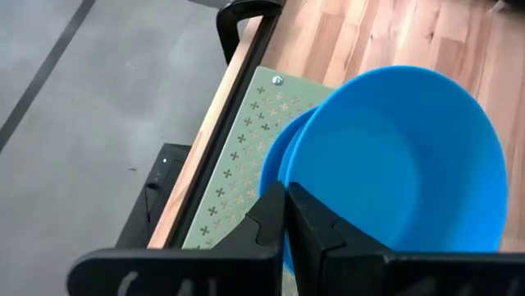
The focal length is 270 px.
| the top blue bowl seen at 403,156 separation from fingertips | 8.4 centimetres |
